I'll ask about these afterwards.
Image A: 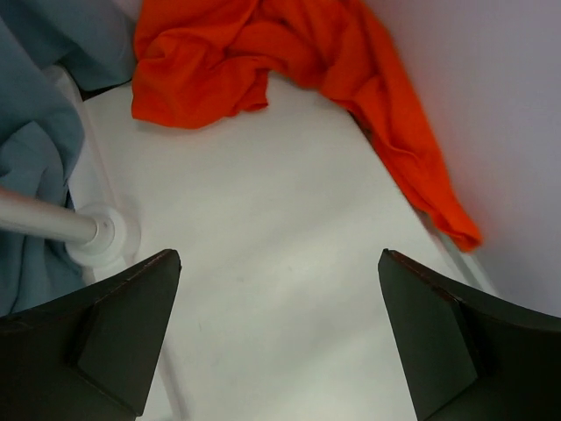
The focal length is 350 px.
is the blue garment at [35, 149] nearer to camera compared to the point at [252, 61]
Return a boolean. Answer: true
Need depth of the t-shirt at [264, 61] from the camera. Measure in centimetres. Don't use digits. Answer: thirty-four centimetres
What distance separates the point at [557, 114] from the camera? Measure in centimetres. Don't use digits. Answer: twenty-two centimetres
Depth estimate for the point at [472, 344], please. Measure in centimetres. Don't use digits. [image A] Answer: eight centimetres
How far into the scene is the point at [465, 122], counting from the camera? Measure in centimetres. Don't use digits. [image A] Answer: twenty-nine centimetres
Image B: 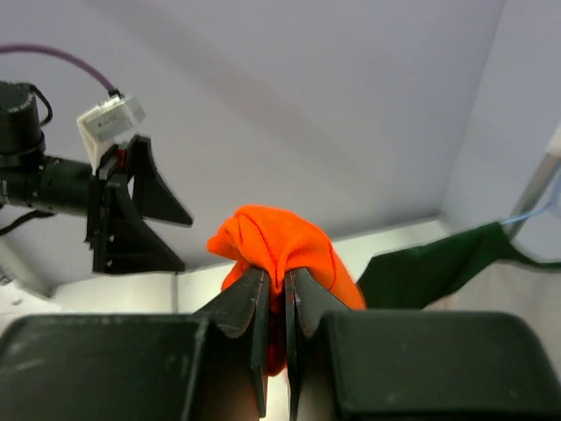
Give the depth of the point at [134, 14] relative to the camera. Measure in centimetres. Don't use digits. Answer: fifty-one centimetres
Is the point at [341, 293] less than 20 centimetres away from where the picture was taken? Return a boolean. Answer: true
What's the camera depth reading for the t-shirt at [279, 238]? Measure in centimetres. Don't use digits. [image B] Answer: thirteen centimetres
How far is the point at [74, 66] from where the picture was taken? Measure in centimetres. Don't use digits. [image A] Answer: thirty-two centimetres
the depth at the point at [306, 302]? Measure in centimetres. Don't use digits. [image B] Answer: nine centimetres
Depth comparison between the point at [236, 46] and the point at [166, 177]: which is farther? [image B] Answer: the point at [166, 177]
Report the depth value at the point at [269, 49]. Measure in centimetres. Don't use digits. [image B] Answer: fifty-nine centimetres
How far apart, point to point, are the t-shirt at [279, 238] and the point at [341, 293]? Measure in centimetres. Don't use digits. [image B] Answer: three centimetres
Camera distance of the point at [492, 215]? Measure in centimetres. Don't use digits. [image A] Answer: thirty-one centimetres
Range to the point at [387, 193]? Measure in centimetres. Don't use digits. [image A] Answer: thirty-four centimetres
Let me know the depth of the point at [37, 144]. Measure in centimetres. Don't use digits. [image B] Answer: thirty centimetres
